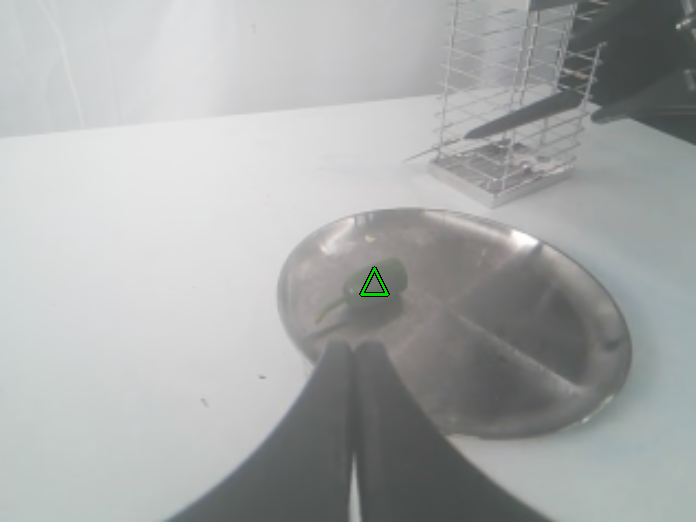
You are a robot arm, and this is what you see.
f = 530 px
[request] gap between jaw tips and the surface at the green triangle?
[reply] 274mm.
